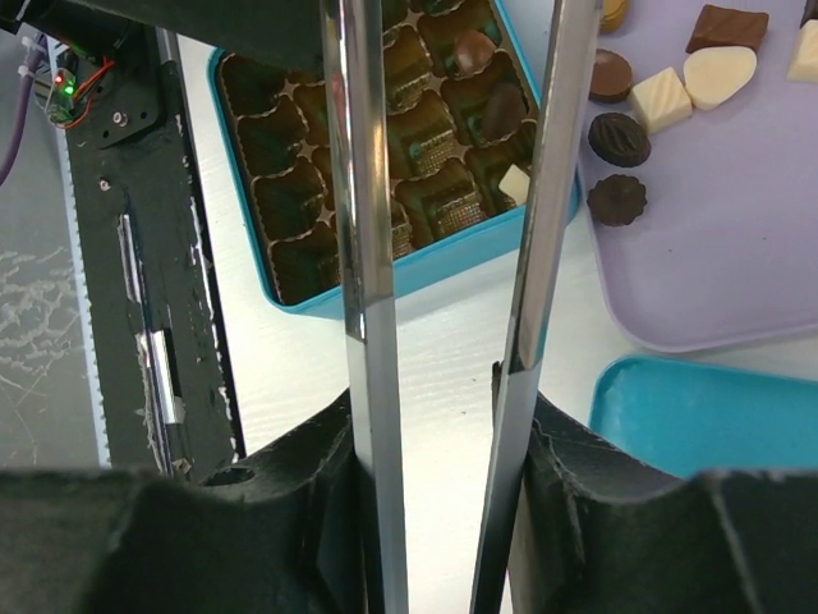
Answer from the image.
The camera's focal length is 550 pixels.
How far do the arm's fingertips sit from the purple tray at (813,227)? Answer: 23.3 centimetres
